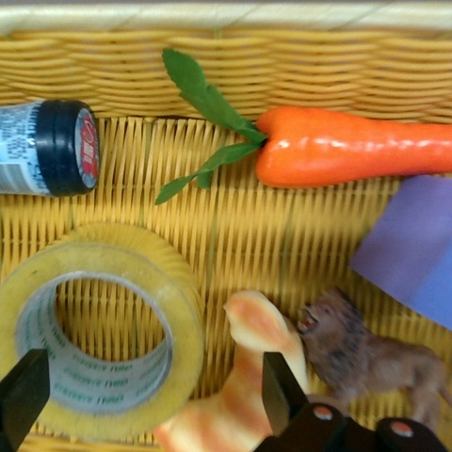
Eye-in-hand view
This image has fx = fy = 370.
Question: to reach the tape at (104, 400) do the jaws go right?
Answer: No.

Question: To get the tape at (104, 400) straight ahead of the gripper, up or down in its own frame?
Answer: Down.

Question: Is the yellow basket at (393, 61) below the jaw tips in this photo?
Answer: No.

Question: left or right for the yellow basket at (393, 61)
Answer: Right.

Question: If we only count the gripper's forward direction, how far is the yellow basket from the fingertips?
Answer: Roughly 0.6 centimetres.

